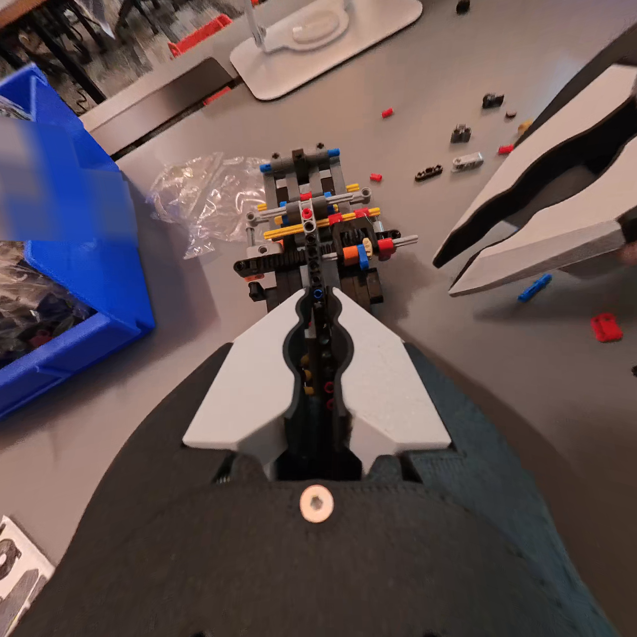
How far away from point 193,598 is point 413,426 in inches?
2.05

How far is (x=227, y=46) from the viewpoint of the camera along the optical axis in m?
0.407

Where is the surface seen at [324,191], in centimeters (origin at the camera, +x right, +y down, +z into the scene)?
(0.4, -8.7, 18.4)

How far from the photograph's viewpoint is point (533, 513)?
51 mm

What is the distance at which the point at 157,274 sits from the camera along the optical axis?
10.21 inches

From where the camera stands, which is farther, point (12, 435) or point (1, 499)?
point (12, 435)

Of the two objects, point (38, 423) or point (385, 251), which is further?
point (38, 423)

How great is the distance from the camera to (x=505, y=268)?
0.395 ft

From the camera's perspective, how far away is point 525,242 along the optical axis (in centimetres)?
11.3

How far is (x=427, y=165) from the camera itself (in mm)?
234

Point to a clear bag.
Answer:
(206, 196)

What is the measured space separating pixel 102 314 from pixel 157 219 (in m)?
0.152

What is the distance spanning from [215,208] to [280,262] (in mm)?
161

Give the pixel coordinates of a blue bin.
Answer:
(86, 241)

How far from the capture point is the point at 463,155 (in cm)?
22.9

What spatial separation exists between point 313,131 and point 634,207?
11.01 inches

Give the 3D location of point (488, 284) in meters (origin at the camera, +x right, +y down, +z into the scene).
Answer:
(0.081, -0.016, 0.128)

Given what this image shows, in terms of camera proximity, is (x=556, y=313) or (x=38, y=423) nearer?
(x=556, y=313)

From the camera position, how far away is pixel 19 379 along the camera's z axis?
183mm
